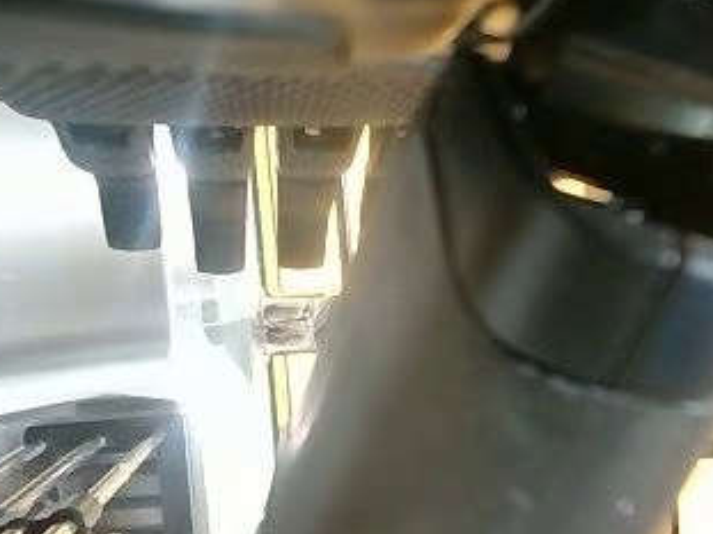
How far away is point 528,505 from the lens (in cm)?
5.6

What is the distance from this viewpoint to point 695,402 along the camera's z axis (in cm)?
5.3

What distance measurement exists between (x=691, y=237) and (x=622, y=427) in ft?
0.048

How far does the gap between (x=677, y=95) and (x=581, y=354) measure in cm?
2.1

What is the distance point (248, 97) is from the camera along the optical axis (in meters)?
0.073

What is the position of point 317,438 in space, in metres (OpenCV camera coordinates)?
(-0.004, 0.016, 0.064)

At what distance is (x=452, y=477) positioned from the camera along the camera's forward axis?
56 millimetres

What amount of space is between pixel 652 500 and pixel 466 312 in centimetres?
2.3

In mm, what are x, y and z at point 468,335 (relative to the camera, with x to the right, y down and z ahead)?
(8, 5, 53)

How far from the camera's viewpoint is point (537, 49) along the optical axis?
0.179 feet

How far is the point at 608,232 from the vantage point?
0.048 metres

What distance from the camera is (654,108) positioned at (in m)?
0.056

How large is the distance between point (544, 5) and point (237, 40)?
0.024 metres

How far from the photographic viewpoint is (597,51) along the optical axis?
0.053m

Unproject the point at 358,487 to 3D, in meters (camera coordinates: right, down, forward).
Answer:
(0.000, 0.020, 0.060)

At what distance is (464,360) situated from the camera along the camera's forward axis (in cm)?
5.3
